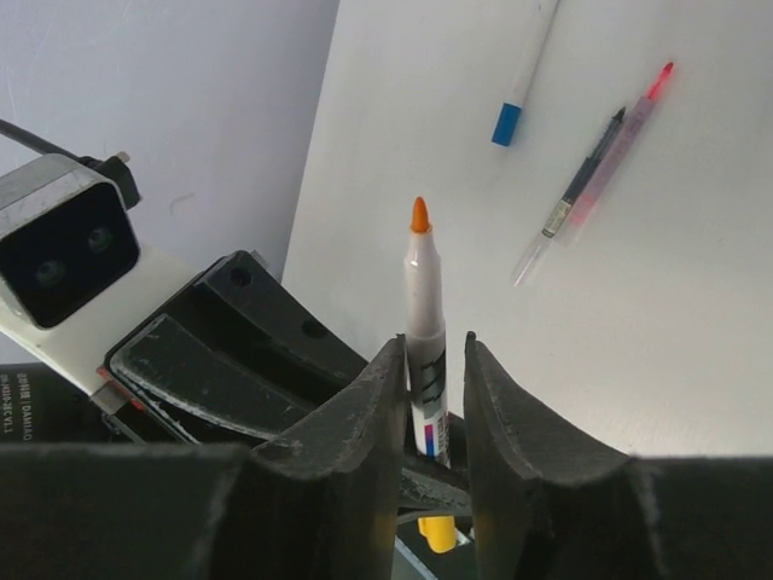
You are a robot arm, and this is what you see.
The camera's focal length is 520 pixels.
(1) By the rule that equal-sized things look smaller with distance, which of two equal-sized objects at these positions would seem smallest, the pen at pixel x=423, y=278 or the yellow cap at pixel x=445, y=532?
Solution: the yellow cap
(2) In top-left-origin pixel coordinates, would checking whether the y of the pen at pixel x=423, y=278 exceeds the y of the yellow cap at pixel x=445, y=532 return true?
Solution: no
